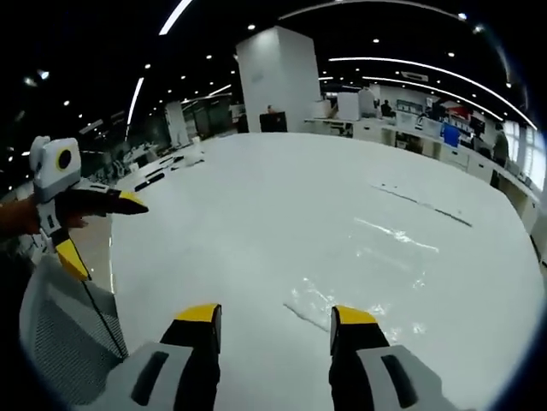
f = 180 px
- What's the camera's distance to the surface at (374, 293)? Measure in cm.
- 18.5 cm.
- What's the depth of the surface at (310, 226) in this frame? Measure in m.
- 0.310 m.
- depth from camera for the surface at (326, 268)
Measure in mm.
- 232 mm.
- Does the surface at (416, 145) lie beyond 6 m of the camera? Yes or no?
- No.
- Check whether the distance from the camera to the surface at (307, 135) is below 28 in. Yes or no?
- No.
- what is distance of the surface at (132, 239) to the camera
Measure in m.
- 0.335 m.
